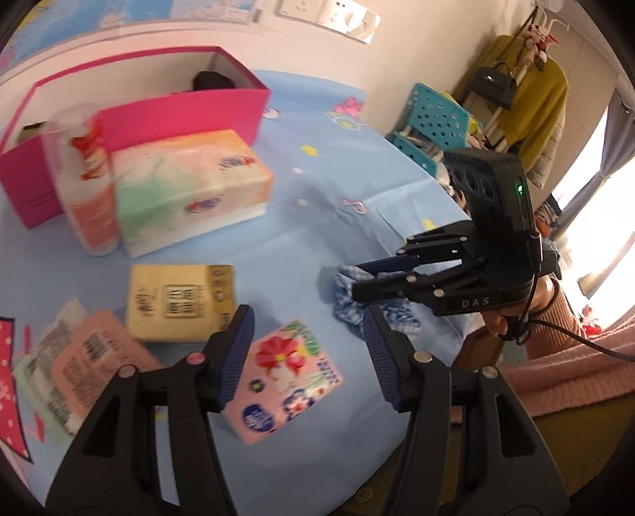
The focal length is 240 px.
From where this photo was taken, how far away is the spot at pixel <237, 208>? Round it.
19 centimetres

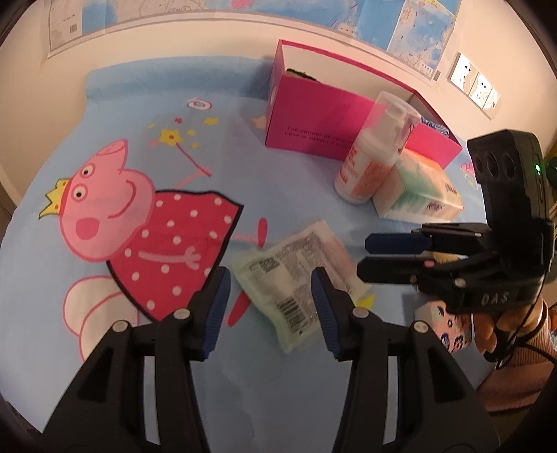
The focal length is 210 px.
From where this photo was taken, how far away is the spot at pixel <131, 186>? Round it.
17 centimetres

